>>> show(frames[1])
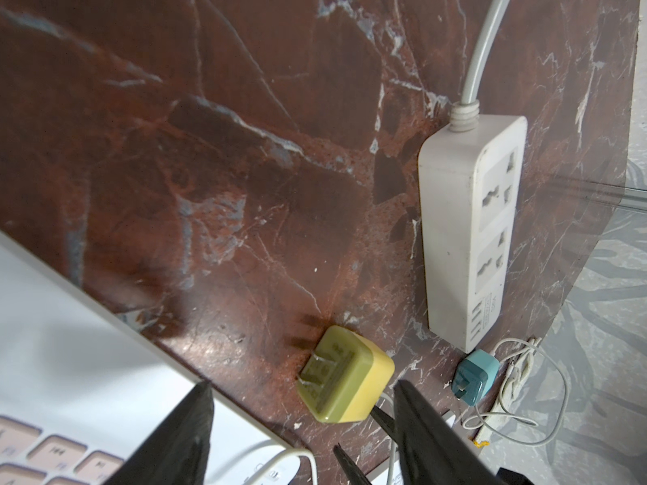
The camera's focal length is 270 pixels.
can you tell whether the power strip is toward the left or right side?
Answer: right
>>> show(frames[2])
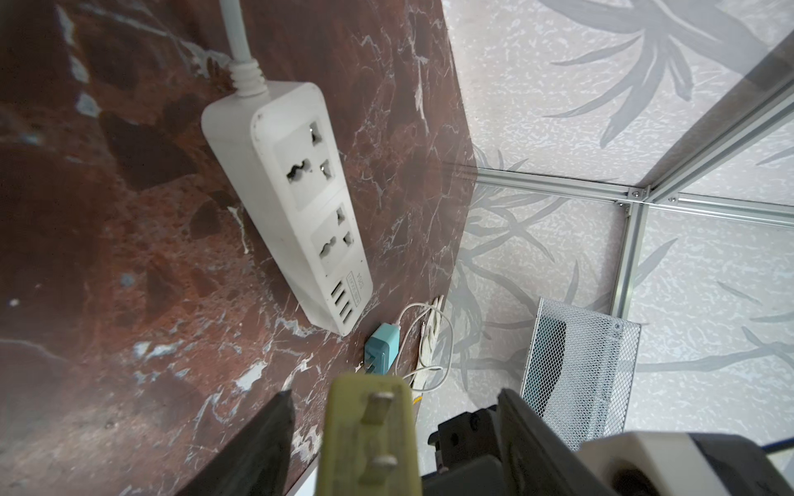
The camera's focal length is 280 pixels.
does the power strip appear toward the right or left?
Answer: left
